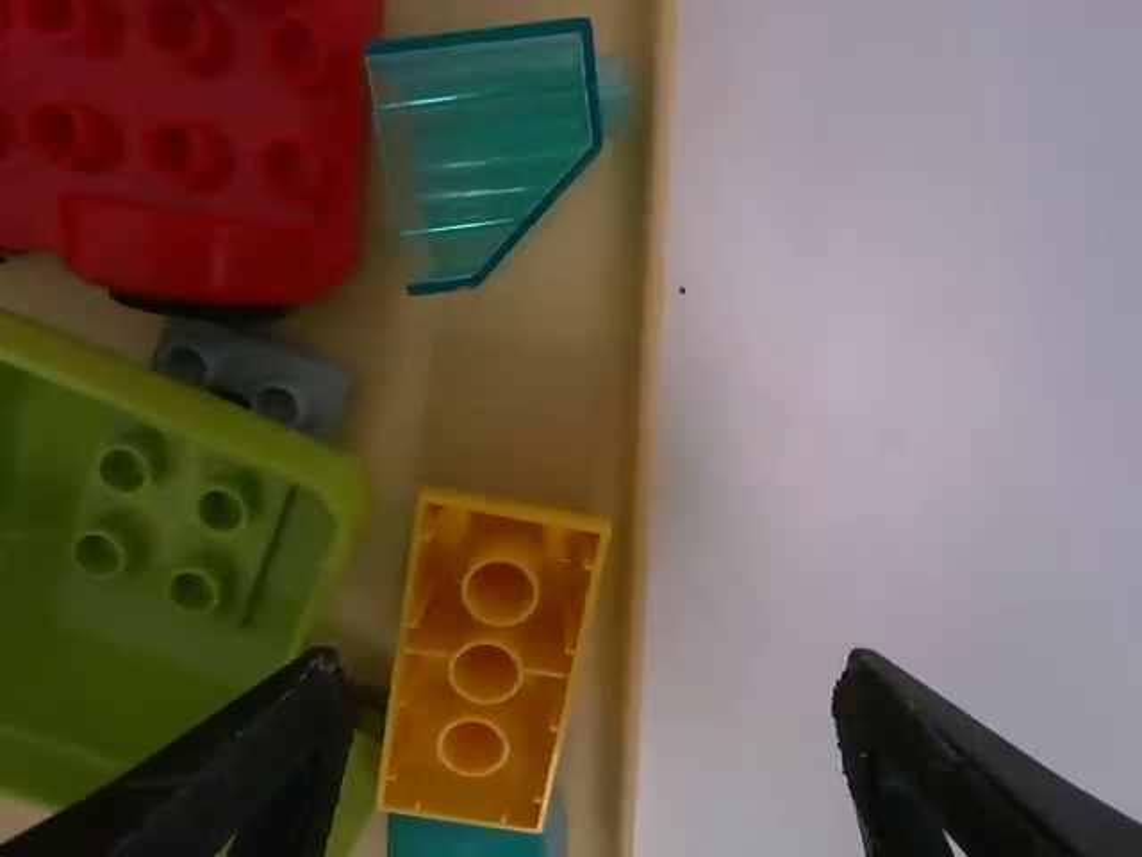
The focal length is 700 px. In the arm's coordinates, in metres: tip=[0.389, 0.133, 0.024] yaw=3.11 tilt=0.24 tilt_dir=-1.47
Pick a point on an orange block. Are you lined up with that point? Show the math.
Orange block: at (486, 663)
Going straight down, the gripper lands at: (594, 605)
Offset right in the image ≈ -0.019 m
Offset up in the image ≈ -0.013 m
Image right, in the arm's axes = (cos(yaw), sin(yaw)) = (cos(3.11), sin(3.11)) = (-1.000, 0.032)
Image up, in the arm's axes = (-sin(yaw), cos(yaw)) = (-0.032, -1.000)
Move = offset right × image right + offset up × image up = -0.019 × (-1.000, 0.032) + (-0.013) × (-0.032, -1.000) = (0.019, 0.012) m
Target = tip + move = (0.389, 0.133) + (0.019, 0.012) = (0.408, 0.145) m
Distance to move = √(0.019² + 0.012²) = 0.022 m
Lined up (within 0.02 m)? 0.022 ≥ 0.02, so no
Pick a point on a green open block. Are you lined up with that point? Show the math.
Green open block: at (107, 572)
Going straight down, the gripper lands at: (594, 605)
Offset right in the image ≈ -0.085 m
Offset up in the image ≈ 0.005 m
Image right, in the arm's axes = (cos(yaw), sin(yaw)) = (cos(3.11), sin(3.11)) = (-1.000, 0.032)
Image up, in the arm's axes = (-sin(yaw), cos(yaw)) = (-0.032, -1.000)
Move = offset right × image right + offset up × image up = -0.085 × (-1.000, 0.032) + 0.005 × (-0.032, -1.000) = (0.085, -0.008) m
Target = tip + move = (0.389, 0.133) + (0.085, -0.008) = (0.474, 0.125) m
Distance to move = √(0.085² + (-0.008)²) = 0.085 m
Lined up (within 0.02 m)? 0.085 ≥ 0.02, so no
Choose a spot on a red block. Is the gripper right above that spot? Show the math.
Red block: at (198, 161)
Going straight down, the gripper lands at: (594, 605)
Offset right in the image ≈ -0.053 m
Offset up in the image ≈ 0.070 m
Image right, in the arm's axes = (cos(yaw), sin(yaw)) = (cos(3.11), sin(3.11)) = (-1.000, 0.032)
Image up, in the arm's axes = (-sin(yaw), cos(yaw)) = (-0.032, -1.000)
Move = offset right × image right + offset up × image up = -0.053 × (-1.000, 0.032) + 0.070 × (-0.032, -1.000) = (0.051, -0.072) m
Target = tip + move = (0.389, 0.133) + (0.051, -0.072) = (0.440, 0.061) m
Distance to move = √(0.051² + (-0.072)²) = 0.088 m
Lined up (within 0.02 m)? 0.088 ≥ 0.02, so no
